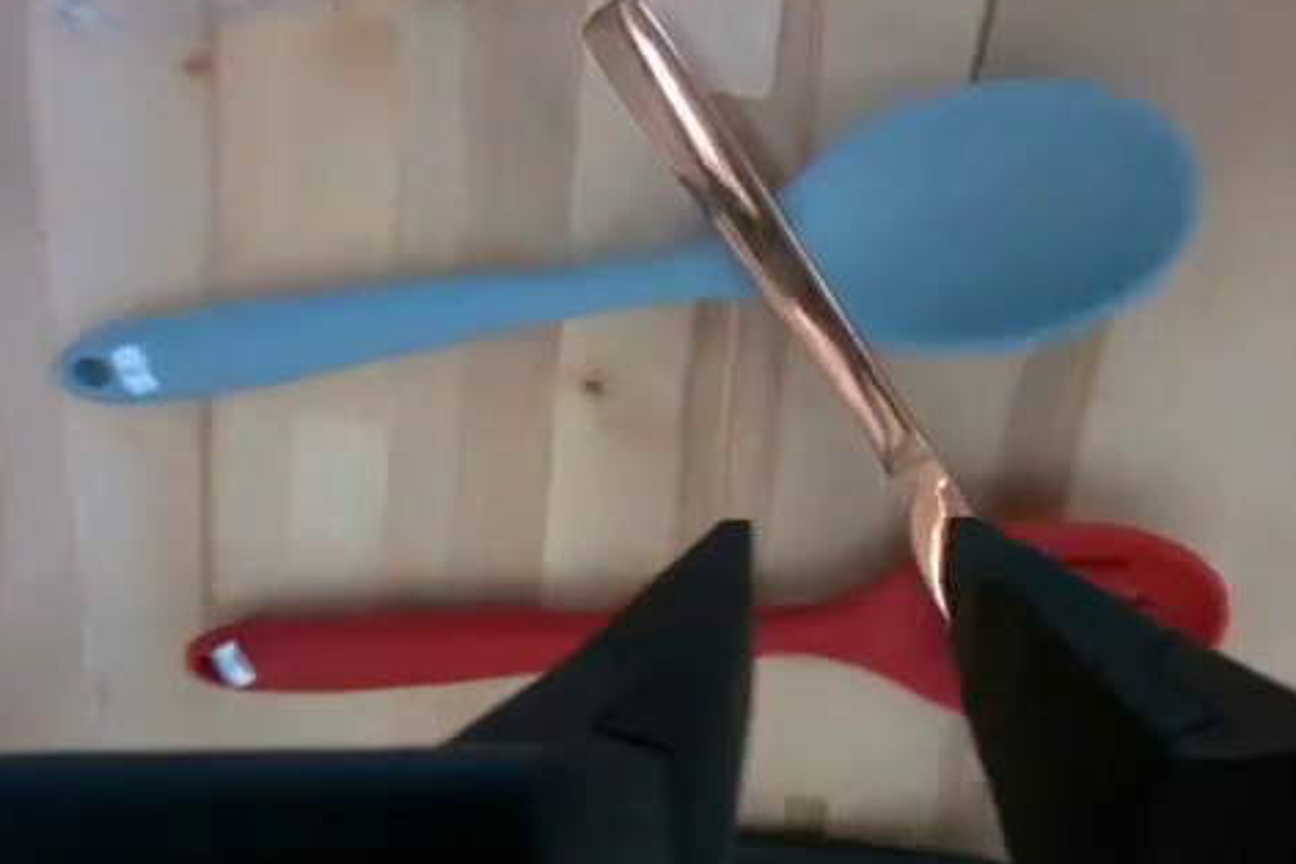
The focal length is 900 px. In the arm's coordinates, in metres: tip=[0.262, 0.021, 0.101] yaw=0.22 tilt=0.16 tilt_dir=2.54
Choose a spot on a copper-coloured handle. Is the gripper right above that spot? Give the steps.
Copper-coloured handle: at (771, 271)
Where the gripper would land: (877, 384)
Offset right in the picture ≈ -0.024 m
Offset up in the picture ≈ 0.027 m
Picture right, in the arm's axes = (cos(yaw), sin(yaw)) = (cos(0.22), sin(0.22)) = (0.976, 0.218)
Picture up, in the arm's axes = (-sin(yaw), cos(yaw)) = (-0.218, 0.976)
Move = offset right × picture right + offset up × picture up = -0.024 × (0.976, 0.218) + 0.027 × (-0.218, 0.976) = (-0.029, 0.021) m
Target = tip + move = (0.262, 0.021) + (-0.029, 0.021) = (0.233, 0.042) m
Length of the move = √((-0.029)² + 0.021²) = 0.036 m
Lined up (within 0.02 m)? 0.036 ≥ 0.02, so no
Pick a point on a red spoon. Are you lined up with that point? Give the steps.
Red spoon: at (488, 645)
Where the gripper would land: (877, 384)
Offset right in the picture ≈ -0.100 m
Offset up in the picture ≈ -0.073 m
Picture right, in the arm's axes = (cos(yaw), sin(yaw)) = (cos(0.22), sin(0.22)) = (0.976, 0.218)
Picture up, in the arm's axes = (-sin(yaw), cos(yaw)) = (-0.218, 0.976)
Move = offset right × picture right + offset up × picture up = -0.100 × (0.976, 0.218) + (-0.073) × (-0.218, 0.976) = (-0.082, -0.093) m
Target = tip + move = (0.262, 0.021) + (-0.082, -0.093) = (0.180, -0.072) m
Length of the move = √((-0.082)² + (-0.093)²) = 0.124 m
Lined up (within 0.02 m)? 0.124 ≥ 0.02, so no
